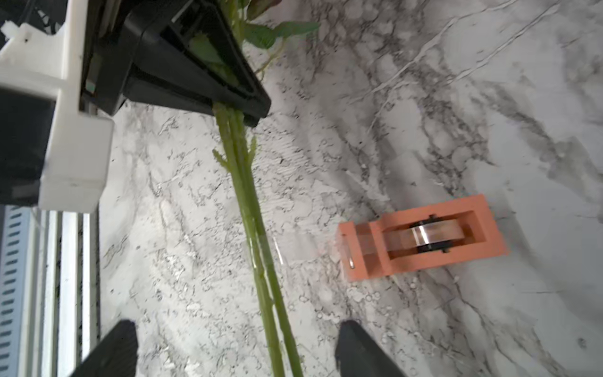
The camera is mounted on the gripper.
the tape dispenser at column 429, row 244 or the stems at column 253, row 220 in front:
the stems
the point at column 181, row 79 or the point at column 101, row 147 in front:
the point at column 101, row 147
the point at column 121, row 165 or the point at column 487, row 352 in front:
the point at column 487, row 352
